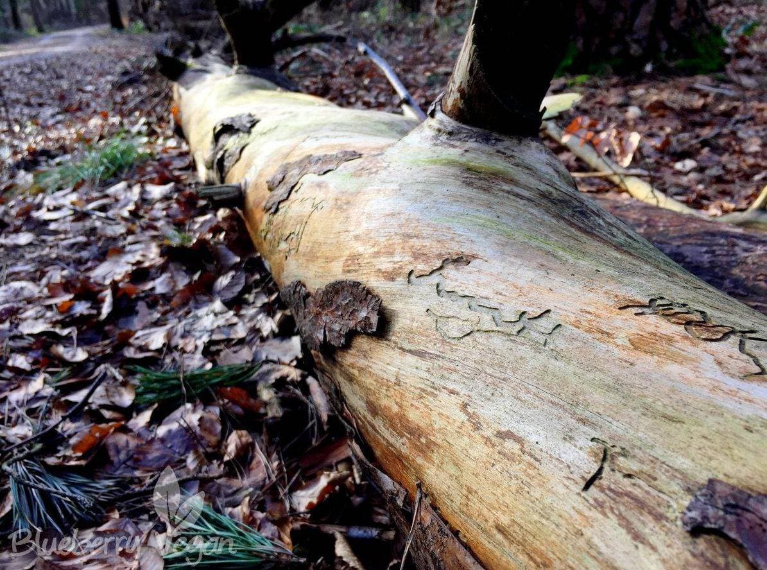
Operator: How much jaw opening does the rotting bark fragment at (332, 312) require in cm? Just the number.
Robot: 8.3
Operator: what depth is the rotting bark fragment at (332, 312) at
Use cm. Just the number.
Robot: 55.2
